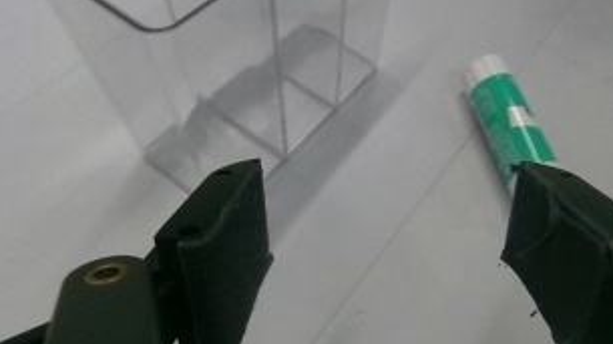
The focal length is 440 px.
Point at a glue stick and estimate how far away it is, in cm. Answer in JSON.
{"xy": [507, 129], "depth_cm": 21.0}
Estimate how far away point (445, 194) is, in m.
0.217
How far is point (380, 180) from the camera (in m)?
0.218
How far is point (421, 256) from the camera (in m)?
0.201
